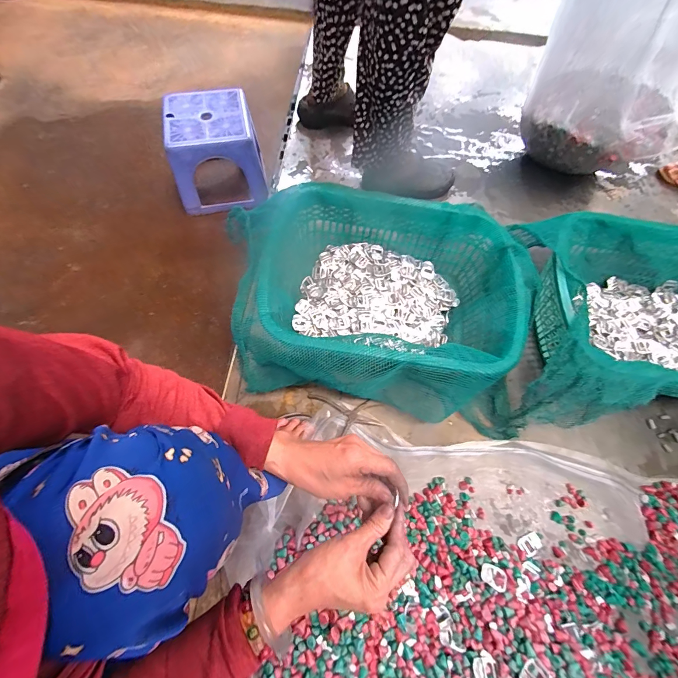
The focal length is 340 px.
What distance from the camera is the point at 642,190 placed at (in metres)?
0.946

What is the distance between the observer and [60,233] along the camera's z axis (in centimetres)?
93.6

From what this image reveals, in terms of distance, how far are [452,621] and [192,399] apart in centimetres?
52.0

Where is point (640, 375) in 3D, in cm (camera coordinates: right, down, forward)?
(48.3, 5.8, 54.1)

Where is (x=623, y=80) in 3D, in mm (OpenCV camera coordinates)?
(578, -525, 686)

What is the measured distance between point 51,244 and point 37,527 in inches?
41.94

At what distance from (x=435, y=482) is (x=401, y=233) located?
0.496 m

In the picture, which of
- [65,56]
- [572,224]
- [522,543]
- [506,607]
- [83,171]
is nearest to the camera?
[506,607]

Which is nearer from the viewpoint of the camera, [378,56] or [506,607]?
[506,607]

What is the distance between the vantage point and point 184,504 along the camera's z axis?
179 millimetres

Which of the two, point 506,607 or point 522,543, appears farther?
point 522,543

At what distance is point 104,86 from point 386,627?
171.8 centimetres

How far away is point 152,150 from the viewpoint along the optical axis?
107.1 cm

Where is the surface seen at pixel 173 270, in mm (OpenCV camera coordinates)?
(-439, -182, 896)

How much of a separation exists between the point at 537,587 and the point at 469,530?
0.119 meters

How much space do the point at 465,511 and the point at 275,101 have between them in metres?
1.439

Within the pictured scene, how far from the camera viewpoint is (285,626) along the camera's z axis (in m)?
0.289

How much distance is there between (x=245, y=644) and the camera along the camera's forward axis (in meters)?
0.275

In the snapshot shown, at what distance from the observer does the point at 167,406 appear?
337 mm

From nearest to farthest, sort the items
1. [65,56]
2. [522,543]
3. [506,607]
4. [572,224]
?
[506,607]
[522,543]
[572,224]
[65,56]

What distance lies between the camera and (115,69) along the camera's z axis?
3.988ft

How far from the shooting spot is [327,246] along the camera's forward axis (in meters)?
0.730

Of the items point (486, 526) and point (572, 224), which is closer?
point (486, 526)
